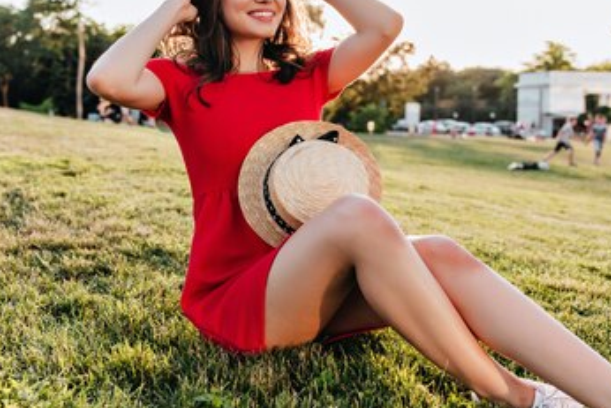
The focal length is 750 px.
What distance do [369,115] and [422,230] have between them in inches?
1667

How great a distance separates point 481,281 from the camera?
7.97 ft

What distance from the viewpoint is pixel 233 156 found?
9.69 feet

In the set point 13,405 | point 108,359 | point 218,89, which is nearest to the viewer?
point 13,405

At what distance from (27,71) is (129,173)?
54.5 metres

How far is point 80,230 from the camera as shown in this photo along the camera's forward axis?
4789 millimetres

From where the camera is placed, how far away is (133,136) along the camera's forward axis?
15362 mm

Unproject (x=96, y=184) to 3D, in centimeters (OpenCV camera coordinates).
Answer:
(-194, -18, 692)

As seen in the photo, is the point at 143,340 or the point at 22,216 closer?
the point at 143,340

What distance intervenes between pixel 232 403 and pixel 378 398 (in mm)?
485

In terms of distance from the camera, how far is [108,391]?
2.31m

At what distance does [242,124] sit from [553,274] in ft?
9.28

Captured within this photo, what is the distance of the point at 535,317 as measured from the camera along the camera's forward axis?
2.34 metres

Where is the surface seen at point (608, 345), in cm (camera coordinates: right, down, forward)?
(134, 62, 342)

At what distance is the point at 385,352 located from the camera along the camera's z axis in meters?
2.92

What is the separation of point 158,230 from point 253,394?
2807mm

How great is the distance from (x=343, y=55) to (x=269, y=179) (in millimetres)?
864

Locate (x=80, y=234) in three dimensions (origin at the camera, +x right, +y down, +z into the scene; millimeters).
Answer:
(-1404, 185, 4670)

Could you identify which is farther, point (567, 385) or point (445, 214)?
point (445, 214)

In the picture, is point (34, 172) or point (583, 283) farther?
point (34, 172)

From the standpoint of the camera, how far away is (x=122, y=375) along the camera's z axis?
2464mm

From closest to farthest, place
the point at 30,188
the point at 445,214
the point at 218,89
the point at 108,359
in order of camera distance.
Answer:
the point at 108,359 < the point at 218,89 < the point at 30,188 < the point at 445,214

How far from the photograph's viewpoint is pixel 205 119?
297 cm
